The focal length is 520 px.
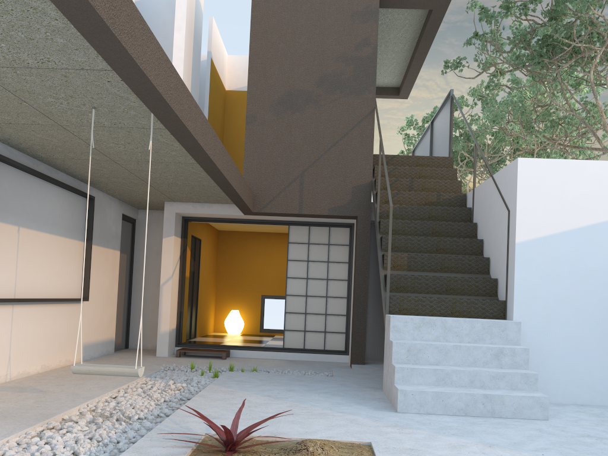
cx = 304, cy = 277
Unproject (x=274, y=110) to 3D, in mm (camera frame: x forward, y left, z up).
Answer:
(7123, 407, 2275)

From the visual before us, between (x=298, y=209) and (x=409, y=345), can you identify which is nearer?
(x=409, y=345)

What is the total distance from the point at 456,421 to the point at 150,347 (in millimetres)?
5574

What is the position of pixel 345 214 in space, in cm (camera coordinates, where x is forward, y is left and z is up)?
(704, -56, 85)

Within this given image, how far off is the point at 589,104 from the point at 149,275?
703cm

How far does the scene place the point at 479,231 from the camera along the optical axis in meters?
5.97

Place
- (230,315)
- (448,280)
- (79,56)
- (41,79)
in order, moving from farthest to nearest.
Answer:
(230,315) > (448,280) > (41,79) > (79,56)

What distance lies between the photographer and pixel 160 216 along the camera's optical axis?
826 centimetres

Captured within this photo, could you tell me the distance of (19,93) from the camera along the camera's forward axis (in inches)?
137

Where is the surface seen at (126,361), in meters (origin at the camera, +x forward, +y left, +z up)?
(6.66, 2.25, -1.07)

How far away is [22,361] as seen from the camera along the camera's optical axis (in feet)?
17.0

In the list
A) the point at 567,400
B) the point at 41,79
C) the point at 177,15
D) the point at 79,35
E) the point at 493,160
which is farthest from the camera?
the point at 493,160

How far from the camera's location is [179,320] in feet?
25.4

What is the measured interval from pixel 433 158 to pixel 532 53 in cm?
217

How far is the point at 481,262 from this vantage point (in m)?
5.52

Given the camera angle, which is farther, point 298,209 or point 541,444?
point 298,209

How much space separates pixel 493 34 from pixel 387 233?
349 centimetres

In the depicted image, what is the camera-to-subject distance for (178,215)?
758cm

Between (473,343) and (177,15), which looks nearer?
(473,343)

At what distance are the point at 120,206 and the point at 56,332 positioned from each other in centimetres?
235

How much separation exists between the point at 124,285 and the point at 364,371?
3945 mm

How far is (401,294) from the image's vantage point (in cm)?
526

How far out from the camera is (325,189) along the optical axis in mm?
7060
